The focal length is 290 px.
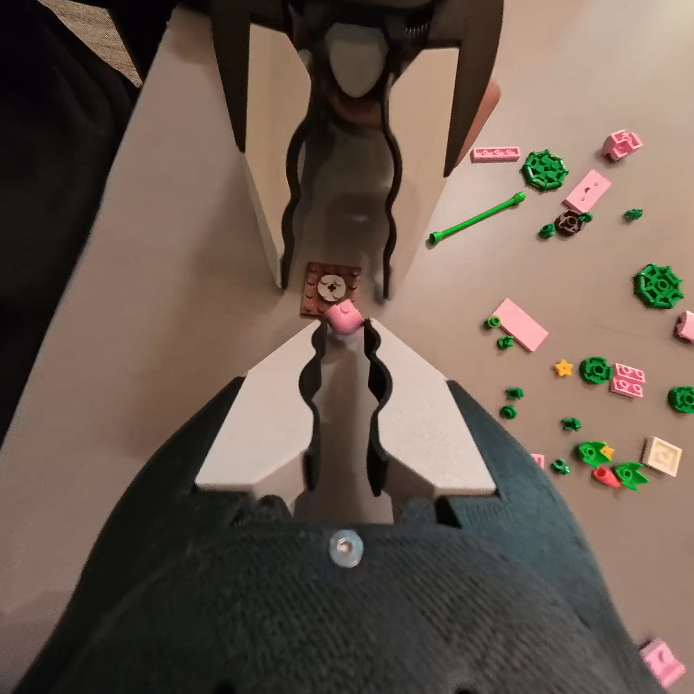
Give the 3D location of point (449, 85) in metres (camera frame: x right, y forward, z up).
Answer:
(0.039, 0.111, 0.099)

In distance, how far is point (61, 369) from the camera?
15.9cm

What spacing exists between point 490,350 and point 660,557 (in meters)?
0.140

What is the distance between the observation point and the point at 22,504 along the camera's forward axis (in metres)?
0.146

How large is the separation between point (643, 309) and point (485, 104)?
0.158m

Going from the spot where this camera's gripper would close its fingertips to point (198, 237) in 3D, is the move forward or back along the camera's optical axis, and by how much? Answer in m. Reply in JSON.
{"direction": "forward", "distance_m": 0.024}

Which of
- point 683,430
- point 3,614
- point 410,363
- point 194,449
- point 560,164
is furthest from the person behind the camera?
point 560,164

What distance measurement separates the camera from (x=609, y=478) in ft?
0.514

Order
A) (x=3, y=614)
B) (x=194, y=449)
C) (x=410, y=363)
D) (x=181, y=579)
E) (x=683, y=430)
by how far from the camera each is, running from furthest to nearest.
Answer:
(x=683, y=430)
(x=3, y=614)
(x=410, y=363)
(x=194, y=449)
(x=181, y=579)

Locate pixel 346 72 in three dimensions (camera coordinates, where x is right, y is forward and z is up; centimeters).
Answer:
(0.0, 13.8, 13.0)

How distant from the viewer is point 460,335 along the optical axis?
0.572 ft

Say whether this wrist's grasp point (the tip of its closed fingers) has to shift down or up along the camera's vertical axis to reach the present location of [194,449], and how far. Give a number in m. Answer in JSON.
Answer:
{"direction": "down", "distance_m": 0.039}

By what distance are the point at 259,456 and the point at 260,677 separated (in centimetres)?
3.7

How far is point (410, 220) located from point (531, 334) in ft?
0.336

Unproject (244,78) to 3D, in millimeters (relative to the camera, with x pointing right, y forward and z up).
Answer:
(-40, 114, 105)

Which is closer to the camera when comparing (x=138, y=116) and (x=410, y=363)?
(x=410, y=363)

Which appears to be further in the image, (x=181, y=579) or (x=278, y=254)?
(x=278, y=254)

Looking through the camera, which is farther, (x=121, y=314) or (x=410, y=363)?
(x=121, y=314)

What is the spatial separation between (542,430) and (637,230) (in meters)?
0.152

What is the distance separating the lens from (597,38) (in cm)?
22.1

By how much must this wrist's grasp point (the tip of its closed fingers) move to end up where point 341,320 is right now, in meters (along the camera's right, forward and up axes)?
(-0.003, -0.003, -0.001)

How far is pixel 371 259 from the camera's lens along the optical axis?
0.180 m

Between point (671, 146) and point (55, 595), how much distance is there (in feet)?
1.501

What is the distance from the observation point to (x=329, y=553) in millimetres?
49

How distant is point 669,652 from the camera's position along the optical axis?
0.143 metres

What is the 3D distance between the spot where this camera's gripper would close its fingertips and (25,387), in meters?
0.176

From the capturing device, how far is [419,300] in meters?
0.177
